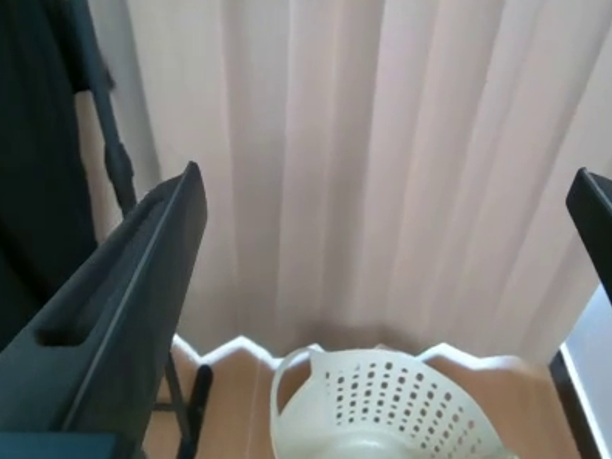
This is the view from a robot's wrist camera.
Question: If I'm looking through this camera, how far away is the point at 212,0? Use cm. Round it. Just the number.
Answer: 75

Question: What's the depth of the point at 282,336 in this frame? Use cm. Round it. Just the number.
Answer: 130

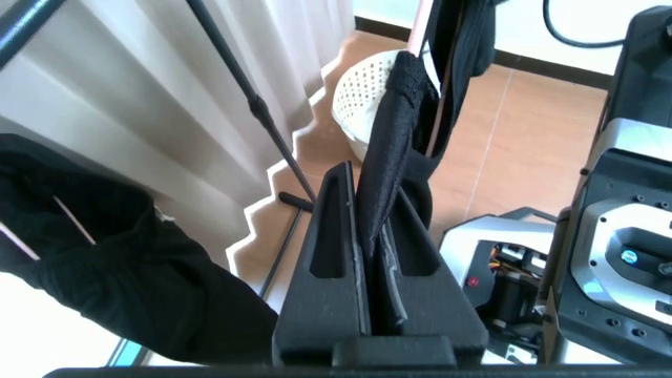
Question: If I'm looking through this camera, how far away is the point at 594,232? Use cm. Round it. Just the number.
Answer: 43

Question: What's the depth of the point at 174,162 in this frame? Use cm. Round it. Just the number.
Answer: 87

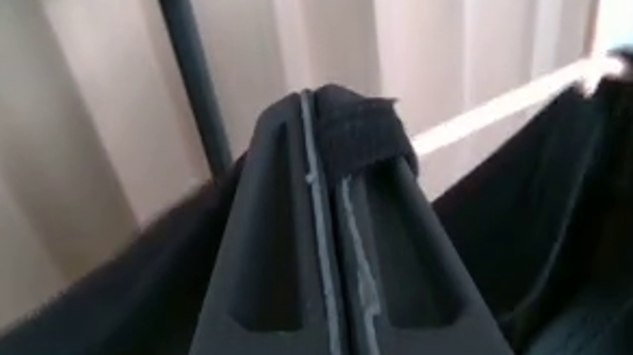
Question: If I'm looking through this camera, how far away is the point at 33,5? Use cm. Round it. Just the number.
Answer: 61

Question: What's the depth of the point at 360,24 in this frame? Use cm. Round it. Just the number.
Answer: 84

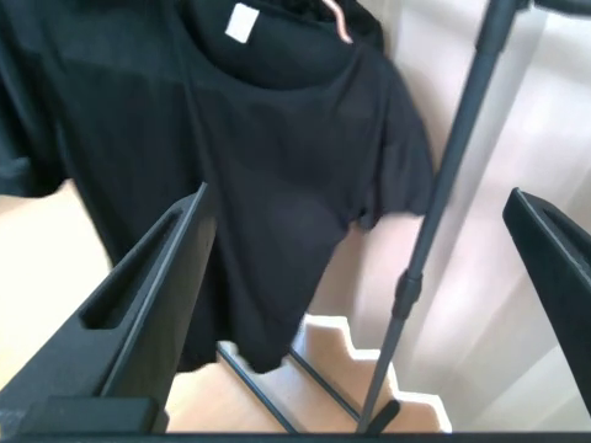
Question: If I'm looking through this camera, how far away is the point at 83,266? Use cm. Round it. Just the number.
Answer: 148

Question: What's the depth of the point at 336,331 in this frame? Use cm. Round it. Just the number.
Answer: 131

